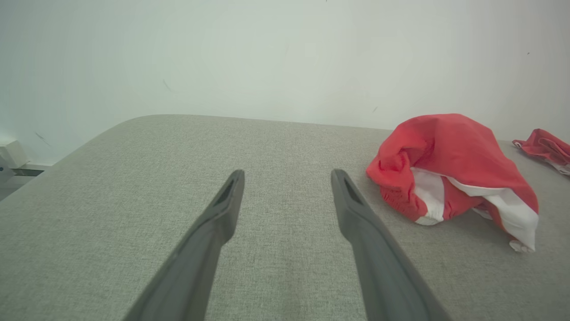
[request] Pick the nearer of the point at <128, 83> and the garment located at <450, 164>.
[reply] The garment located at <450, 164>
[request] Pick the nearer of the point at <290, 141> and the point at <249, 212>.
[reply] The point at <249, 212>
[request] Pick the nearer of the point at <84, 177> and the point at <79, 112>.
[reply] The point at <84, 177>
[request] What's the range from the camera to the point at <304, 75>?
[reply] Roughly 589 millimeters
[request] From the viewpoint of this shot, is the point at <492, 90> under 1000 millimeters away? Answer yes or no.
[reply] Yes
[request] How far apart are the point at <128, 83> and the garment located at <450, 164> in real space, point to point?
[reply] Roughly 753 millimeters
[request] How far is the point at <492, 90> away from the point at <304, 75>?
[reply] Roughly 564 millimeters
